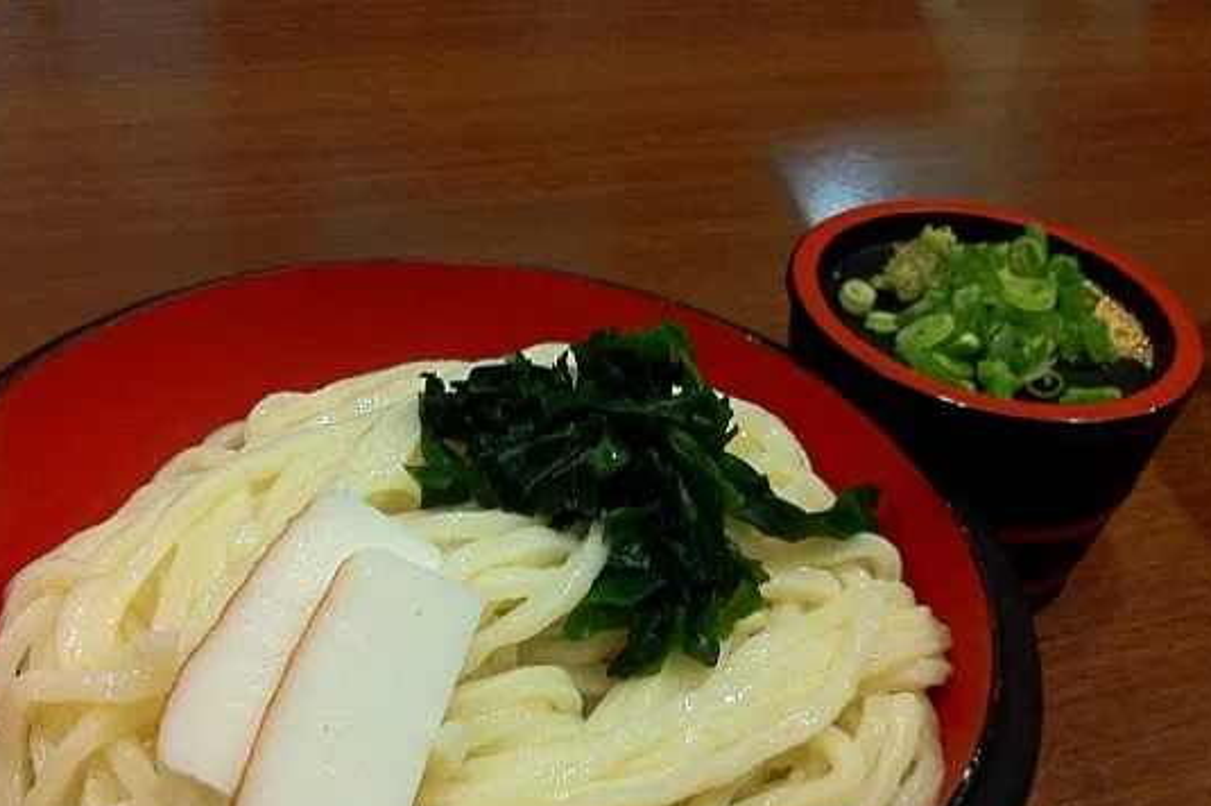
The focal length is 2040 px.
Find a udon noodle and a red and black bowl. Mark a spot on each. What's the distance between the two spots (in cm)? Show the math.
Udon noodle: pixel (508, 757), depth ≈ 34.5 cm
Red and black bowl: pixel (988, 433), depth ≈ 41.1 cm
Gap in the image plane ≈ 11.2 cm
Depth gap = 41.1 - 34.5 = 6.6 cm
Straight-line distance = sqrt(gap in the image plane^2 + depth gap^2) = sqrt(11.2^2 + 6.6^2) = 13.0 cm
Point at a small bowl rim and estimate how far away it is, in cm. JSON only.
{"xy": [972, 399], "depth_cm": 41.1}
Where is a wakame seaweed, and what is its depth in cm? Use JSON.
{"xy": [623, 481], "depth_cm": 36.7}
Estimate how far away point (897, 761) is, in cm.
35.8
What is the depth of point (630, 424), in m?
0.368
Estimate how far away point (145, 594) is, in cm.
36.7
